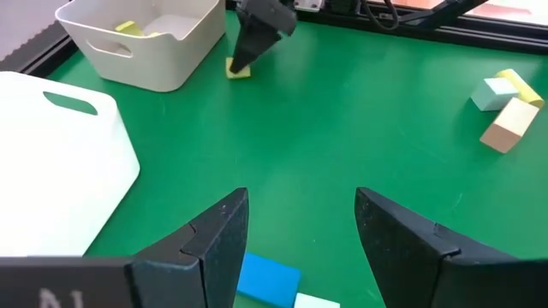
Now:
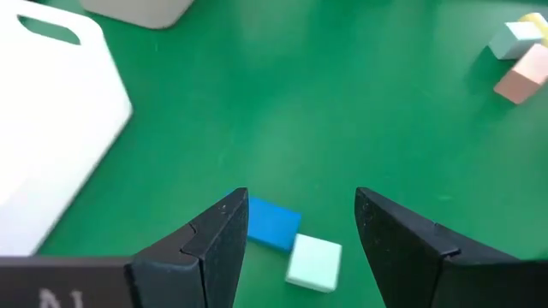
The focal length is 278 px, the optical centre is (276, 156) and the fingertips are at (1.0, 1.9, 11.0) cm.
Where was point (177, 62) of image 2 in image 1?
[183, 122]
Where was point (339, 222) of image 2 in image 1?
[338, 279]
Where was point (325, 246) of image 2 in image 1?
[325, 304]
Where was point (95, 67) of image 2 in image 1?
[109, 137]
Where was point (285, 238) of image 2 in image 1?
[286, 297]
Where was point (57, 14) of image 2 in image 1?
[79, 91]
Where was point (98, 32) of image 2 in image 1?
[113, 104]
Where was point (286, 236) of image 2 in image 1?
[286, 295]
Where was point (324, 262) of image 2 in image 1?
out of view
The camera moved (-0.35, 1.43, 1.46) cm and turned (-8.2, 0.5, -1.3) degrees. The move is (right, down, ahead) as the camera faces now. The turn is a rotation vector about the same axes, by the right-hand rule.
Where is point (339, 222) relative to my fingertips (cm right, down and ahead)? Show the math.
In image 1: (338, 279)
Lens distortion: small
With the camera's turn undone = (338, 279) rotated by (8.2, -0.5, 1.3) degrees = (330, 235)
Parallax in y = 235 − 222 = 13 px
Pixels from centre = 235 − 156 = 79 px
Depth = (focal length × move down − pixels from centre × move ahead) ÷ parallax = (278 × 1.43 − 79 × 1.46) ÷ 13 = (397.54 − 115.34) ÷ 13 = 282.2 ÷ 13 = 21.7 cm
Right of the camera = (x − centre x) × depth ÷ focal length = (339 − 276) × 21.7 ÷ 278 = 4.9 cm
Down from the camera = (y − centre y) × depth ÷ focal length = (222 − 156) × 21.7 ÷ 278 = 5.2 cm
From the fingertips = (right, down, depth) − fingertips = (4.9, 5.2, 21.7) − (1.0, 1.9, 11.0) = (3.9, 3.3, 10.7) cm
Would closing now pinch that exact spot? no
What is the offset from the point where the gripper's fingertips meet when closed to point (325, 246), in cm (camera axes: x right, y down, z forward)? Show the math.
In image 1: (325, 304)
Lens distortion: small, but the shift is too small to rely on once the turn is undone
Depth by eye ≈ 18.4 cm
Right of the camera = (x − centre x) × depth ÷ focal length = (325 − 276) × 18.4 ÷ 278 = 3.2 cm
Down from the camera = (y − centre y) × depth ÷ focal length = (246 − 156) × 18.4 ÷ 278 = 6.0 cm
From the fingertips = (right, down, depth) − fingertips = (3.2, 6.0, 18.4) − (1.0, 1.9, 11.0) = (2.2, 4.1, 7.4) cm
Would closing now pinch that exact spot? no
